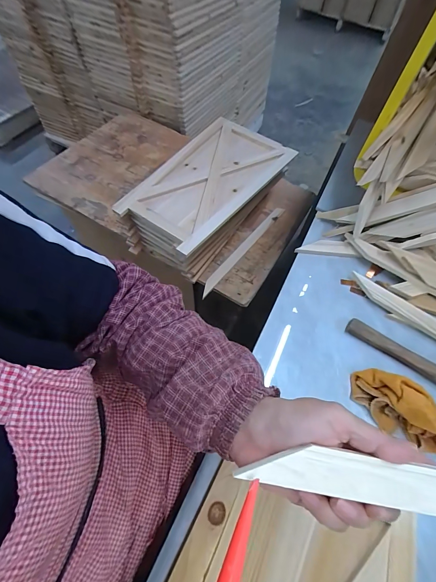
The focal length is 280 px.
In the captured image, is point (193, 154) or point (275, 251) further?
point (275, 251)

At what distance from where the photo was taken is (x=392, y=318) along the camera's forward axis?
0.436m

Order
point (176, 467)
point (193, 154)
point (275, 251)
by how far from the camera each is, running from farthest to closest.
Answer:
point (275, 251) → point (193, 154) → point (176, 467)

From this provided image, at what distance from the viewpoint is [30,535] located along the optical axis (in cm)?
16.7

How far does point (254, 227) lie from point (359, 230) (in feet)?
1.344

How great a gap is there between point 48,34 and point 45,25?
2.6 cm

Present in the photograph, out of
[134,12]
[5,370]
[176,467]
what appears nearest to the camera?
[5,370]

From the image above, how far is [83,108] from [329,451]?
169.5 centimetres

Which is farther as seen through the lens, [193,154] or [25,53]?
[25,53]

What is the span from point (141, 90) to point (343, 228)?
102.7 centimetres

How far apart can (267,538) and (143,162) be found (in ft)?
3.396

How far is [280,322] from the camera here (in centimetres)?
42.9

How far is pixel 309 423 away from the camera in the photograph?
7.37 inches

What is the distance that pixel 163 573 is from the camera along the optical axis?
0.281 metres

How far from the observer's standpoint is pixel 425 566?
0.958 feet

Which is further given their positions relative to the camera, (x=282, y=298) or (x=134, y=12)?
(x=134, y=12)

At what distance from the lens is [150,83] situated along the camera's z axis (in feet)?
3.462

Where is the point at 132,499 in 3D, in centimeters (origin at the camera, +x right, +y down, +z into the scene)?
(-9.9, 24.1, 31.9)

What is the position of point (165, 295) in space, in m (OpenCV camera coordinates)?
(-0.055, 0.004, 0.290)

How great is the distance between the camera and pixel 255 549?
0.953ft

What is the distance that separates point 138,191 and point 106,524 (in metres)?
0.591

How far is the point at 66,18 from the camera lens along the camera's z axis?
102.8 centimetres

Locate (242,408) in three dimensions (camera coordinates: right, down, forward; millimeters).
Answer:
(19, 88, 206)
